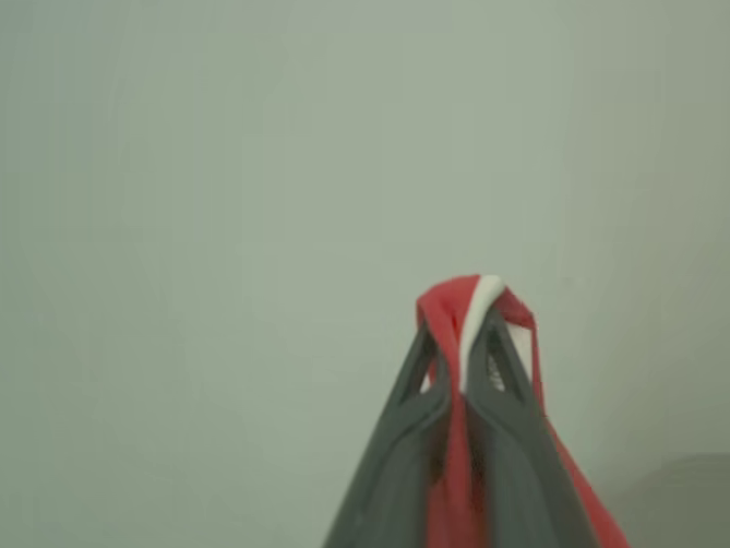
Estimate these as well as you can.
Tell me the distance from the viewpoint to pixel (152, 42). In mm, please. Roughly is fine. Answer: 398
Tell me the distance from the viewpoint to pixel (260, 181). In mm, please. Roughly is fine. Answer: 446
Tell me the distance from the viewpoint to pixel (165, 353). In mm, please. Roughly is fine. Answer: 427
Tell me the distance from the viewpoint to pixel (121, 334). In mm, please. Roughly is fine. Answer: 414
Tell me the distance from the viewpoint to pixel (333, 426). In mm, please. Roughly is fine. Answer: 493
